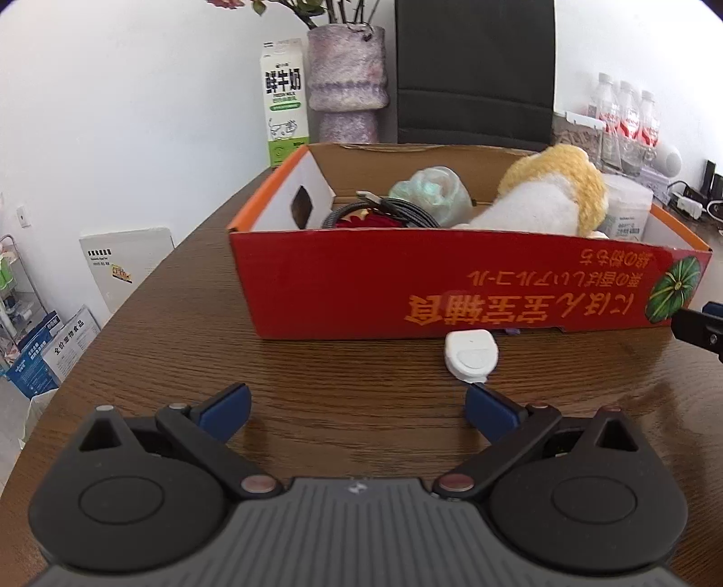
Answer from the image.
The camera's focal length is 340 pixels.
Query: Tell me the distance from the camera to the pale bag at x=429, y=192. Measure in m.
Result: The pale bag at x=429, y=192 is at a depth of 0.245 metres.
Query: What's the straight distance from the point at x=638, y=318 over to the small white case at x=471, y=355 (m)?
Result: A straight line from the point at x=638, y=318 to the small white case at x=471, y=355 would be 0.140 metres long.
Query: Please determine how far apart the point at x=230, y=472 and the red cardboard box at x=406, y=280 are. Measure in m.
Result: Measured in 3D, the distance from the point at x=230, y=472 to the red cardboard box at x=406, y=280 is 0.121 metres.
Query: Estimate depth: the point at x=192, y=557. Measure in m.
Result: Measured from the camera, the point at x=192, y=557 is 0.036 metres away.
